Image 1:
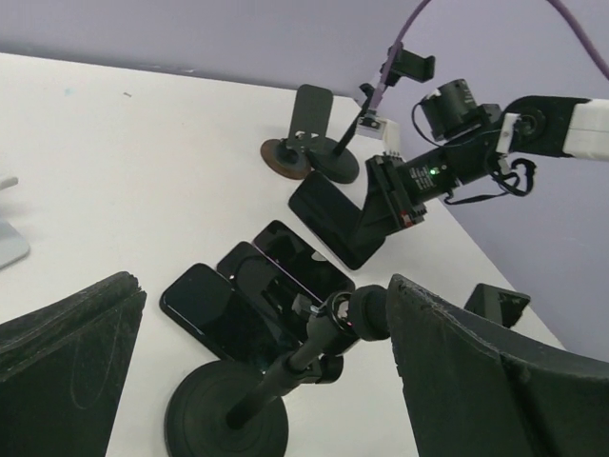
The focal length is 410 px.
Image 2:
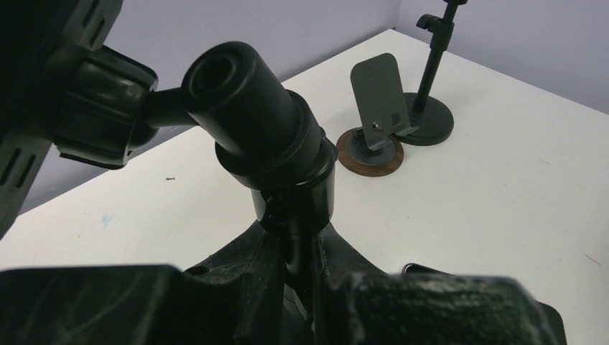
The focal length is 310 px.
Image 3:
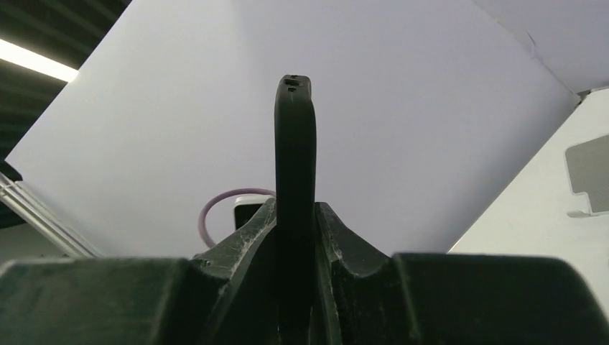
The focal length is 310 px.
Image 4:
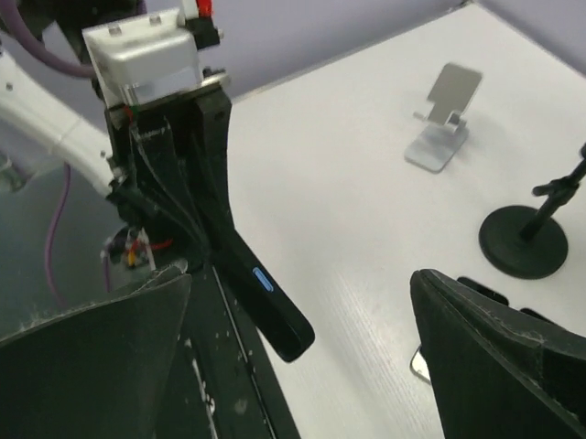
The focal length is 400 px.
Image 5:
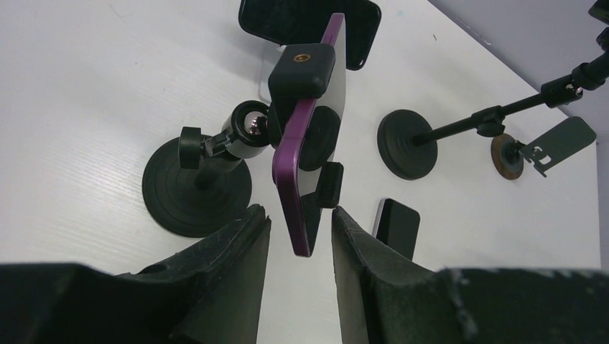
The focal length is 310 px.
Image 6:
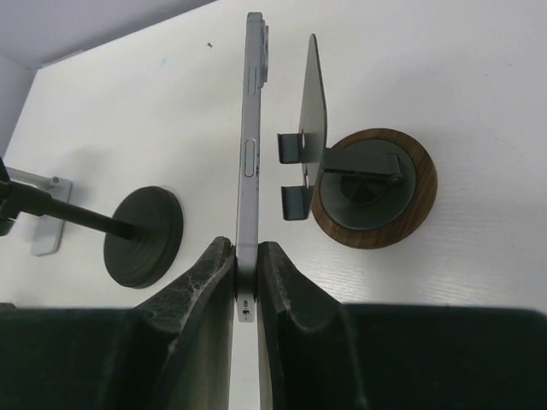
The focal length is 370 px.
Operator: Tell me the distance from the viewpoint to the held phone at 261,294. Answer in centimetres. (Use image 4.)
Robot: 26.4 centimetres from the camera.
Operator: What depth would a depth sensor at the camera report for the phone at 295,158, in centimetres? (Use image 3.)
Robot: It's 9.1 centimetres away.
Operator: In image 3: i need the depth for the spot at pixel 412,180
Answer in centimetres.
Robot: 73.1 centimetres or so.
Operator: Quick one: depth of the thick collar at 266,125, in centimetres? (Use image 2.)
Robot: It's roughly 6.8 centimetres from the lens.
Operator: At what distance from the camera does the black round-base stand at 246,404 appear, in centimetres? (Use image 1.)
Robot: The depth is 31.7 centimetres.
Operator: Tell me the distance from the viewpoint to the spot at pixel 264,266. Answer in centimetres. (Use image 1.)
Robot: Maybe 51.1 centimetres.
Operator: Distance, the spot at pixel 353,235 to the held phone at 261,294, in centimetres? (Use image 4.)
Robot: It comes to 35.0 centimetres.
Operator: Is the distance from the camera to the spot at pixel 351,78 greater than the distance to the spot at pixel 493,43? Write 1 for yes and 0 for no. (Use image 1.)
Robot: 1
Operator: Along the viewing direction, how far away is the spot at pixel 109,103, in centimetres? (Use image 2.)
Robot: I'd say 6.7 centimetres.
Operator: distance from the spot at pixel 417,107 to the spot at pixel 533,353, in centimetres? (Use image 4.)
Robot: It comes to 70.1 centimetres.
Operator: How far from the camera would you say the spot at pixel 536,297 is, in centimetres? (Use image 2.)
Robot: The spot at pixel 536,297 sits about 30.3 centimetres away.
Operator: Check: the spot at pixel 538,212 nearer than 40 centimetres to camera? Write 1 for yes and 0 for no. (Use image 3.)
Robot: 0
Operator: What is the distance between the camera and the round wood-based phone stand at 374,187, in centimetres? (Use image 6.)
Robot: Estimated at 26.7 centimetres.
